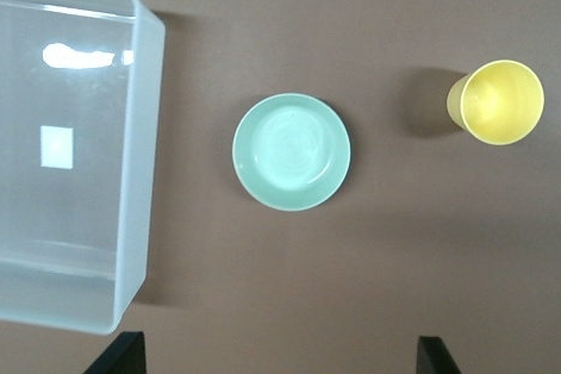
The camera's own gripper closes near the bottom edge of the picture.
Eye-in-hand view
How much further along its pointing direction must the tool tip go to reach the level of the yellow cup at [496, 101] (cm)? A rough figure will do.
34 centimeters
What forward distance along the gripper's axis separates the fingertips from the mint-green bowl at [290, 141] (cm)? A rough figure will do.
35 centimeters
Could you work out how far sideways the hand must move to line up with the yellow cup at [496, 101] (cm)? A rough figure will do.
Right: 21 centimeters
